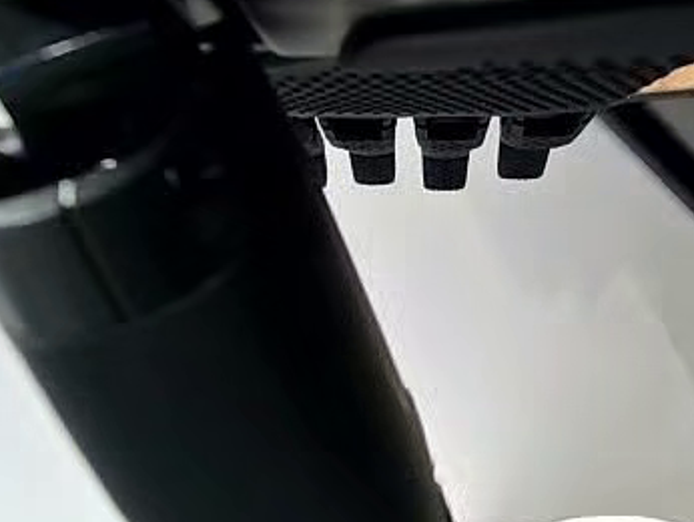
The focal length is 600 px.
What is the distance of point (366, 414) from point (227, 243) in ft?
0.080

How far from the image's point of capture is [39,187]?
2.33 inches

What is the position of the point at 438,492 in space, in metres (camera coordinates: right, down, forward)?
(0.012, 0.032, 0.079)

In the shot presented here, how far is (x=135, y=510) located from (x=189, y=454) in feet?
0.035

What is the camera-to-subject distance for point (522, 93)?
0.086 metres

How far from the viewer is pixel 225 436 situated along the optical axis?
6.1 cm

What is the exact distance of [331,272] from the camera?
65 mm

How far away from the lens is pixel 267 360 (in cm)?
5.9

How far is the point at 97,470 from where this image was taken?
65 mm

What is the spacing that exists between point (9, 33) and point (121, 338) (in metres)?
0.027

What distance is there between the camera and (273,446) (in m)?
0.062

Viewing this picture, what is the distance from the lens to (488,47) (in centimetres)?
6.5

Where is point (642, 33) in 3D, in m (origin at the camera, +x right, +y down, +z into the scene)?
(0.031, -0.023, 0.062)

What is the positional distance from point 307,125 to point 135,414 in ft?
0.265

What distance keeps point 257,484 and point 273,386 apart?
0.039 ft

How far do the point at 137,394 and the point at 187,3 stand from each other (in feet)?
0.116

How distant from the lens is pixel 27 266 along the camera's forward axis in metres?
0.055

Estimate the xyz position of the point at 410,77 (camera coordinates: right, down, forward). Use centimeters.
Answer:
(0.9, -2.5, 8.6)
